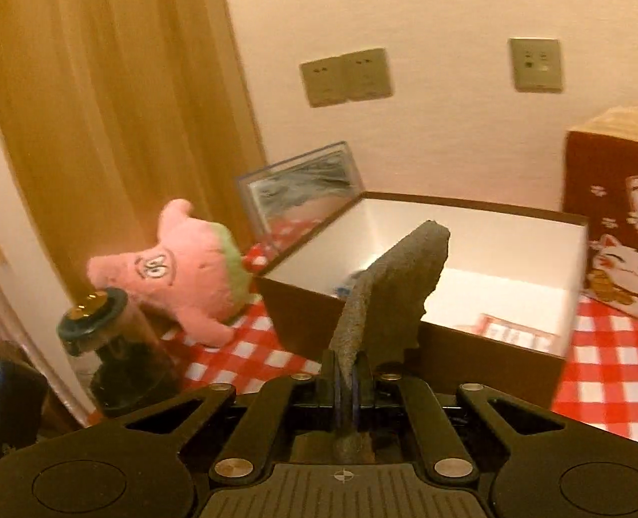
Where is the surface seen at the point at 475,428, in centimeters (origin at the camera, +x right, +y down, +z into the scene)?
(3.4, 3.7, 7.1)

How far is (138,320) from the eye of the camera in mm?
405

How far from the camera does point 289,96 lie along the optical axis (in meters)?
0.699

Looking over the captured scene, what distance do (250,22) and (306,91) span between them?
19.6cm

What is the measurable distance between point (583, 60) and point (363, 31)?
376 millimetres

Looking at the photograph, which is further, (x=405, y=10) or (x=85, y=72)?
(x=405, y=10)

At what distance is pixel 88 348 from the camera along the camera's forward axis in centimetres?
34.6

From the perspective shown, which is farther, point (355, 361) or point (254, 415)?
point (355, 361)

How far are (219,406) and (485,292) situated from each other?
0.476 m

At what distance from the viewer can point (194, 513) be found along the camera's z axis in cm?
4.5

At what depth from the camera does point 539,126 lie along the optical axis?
514 mm

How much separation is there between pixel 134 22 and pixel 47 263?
39.2cm

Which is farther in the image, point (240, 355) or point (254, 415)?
point (240, 355)

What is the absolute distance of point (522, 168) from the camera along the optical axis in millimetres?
566

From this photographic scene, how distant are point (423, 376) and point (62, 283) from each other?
465mm

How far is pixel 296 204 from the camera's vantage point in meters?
0.652

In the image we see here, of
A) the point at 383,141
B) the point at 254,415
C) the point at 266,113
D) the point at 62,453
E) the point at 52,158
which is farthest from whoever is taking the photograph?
the point at 266,113

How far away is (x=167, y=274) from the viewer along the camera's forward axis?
0.484 m

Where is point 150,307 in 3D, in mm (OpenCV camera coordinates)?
(-237, 66, 487)

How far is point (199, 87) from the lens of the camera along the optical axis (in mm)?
613

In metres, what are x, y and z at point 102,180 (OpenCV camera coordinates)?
(-0.312, -0.114, 0.468)

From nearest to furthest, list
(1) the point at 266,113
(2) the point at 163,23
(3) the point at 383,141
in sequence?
(2) the point at 163,23
(3) the point at 383,141
(1) the point at 266,113

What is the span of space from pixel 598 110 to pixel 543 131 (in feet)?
0.356
